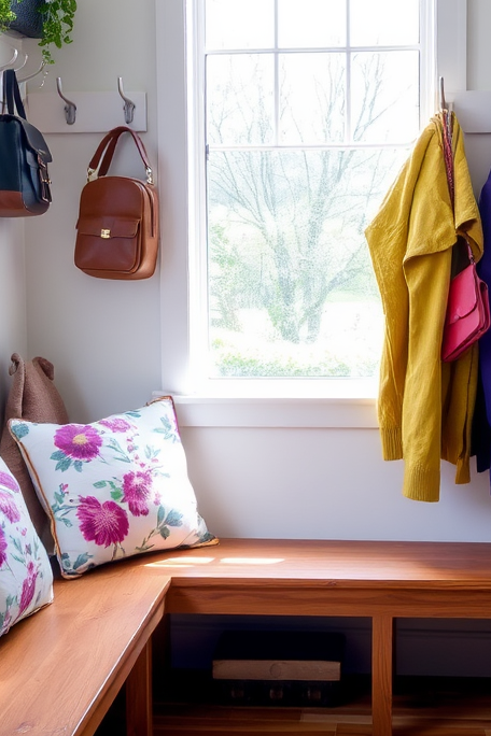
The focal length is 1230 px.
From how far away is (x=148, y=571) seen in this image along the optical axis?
3265 millimetres

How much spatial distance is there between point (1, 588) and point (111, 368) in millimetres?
1155

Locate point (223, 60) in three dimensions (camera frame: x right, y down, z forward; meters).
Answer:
(-0.06, -0.91, 3.63)

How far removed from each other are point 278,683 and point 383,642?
1.38 feet

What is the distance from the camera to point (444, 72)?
11.3ft

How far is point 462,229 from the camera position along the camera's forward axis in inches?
129

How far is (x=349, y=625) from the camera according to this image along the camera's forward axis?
3680 mm

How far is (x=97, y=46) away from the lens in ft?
11.8

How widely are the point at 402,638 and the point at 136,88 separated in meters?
1.81

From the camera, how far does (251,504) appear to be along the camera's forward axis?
3639mm

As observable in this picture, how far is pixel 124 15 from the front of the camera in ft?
11.7

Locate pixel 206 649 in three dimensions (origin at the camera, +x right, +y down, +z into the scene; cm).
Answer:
(-12, 85, 371)

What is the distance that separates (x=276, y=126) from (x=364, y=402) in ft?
2.81

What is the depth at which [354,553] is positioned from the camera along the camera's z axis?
345 centimetres

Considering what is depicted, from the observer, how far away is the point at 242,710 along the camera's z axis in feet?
11.4

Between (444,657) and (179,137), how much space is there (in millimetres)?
1730

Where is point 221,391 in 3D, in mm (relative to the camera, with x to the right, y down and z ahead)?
(-72, 69, 3674)

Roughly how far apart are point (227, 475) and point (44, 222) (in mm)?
927
